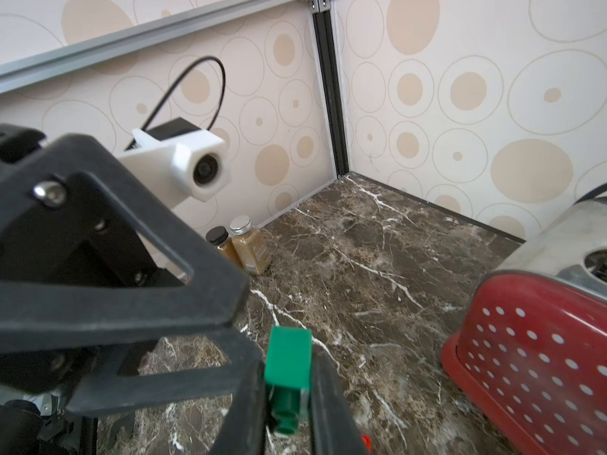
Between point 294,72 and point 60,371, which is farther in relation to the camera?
point 294,72

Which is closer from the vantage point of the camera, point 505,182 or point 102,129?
point 102,129

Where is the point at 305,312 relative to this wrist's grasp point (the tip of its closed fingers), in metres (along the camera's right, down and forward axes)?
(0.009, 0.087, 0.346)

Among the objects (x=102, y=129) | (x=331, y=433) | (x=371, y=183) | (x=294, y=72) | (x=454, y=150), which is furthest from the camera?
(x=371, y=183)

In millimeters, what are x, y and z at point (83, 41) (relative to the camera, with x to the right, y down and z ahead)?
(-355, -279, 386)

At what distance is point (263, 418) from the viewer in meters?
0.070

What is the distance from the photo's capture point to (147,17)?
0.422 meters

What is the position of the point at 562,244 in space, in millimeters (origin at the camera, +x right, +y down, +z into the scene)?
(212, 13, 224)

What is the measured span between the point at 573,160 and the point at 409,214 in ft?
0.804

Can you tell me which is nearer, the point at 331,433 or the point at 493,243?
the point at 331,433

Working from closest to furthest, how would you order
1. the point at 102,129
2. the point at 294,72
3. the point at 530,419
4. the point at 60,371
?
the point at 60,371, the point at 530,419, the point at 102,129, the point at 294,72

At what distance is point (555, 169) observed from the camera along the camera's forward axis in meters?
0.408

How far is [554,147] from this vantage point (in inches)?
15.67

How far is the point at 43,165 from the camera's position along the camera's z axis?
7.1cm

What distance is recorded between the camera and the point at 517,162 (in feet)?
1.456

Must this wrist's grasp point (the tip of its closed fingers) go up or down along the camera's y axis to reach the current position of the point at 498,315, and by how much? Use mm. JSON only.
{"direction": "down", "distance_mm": 20}

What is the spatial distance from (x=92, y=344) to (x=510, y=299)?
0.880ft

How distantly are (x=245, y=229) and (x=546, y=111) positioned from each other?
19.32 inches

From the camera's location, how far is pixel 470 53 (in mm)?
424

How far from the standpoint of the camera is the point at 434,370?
341mm

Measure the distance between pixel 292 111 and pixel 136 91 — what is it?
346mm

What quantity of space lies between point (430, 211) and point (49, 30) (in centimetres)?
72.7

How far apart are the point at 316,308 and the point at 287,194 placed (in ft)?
1.237

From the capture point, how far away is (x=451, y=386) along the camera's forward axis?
0.325 metres

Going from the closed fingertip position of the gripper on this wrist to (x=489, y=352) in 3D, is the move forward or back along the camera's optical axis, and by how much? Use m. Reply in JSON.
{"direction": "forward", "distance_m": 0.159}

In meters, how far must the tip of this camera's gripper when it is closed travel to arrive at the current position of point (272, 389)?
0.012

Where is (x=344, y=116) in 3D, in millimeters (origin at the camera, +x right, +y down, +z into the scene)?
(110, -285, 711)
